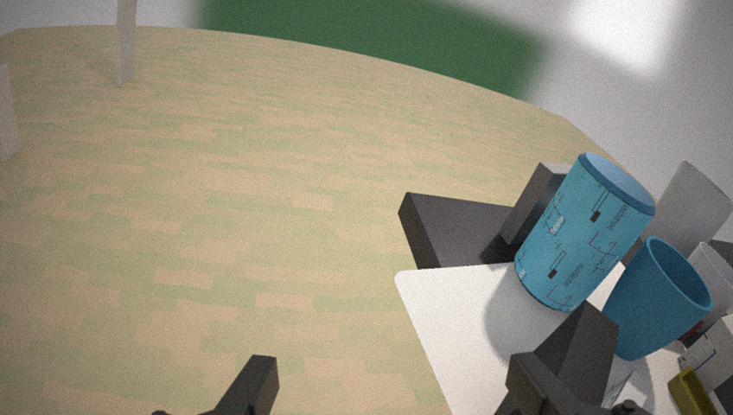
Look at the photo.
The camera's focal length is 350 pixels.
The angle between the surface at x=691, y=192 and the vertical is 1°.
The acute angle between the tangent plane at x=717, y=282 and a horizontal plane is 90°.
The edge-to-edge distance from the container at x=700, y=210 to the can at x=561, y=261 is 9.1 inches.
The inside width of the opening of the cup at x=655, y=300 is 2.9 inches.
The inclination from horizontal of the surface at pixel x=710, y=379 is 90°.
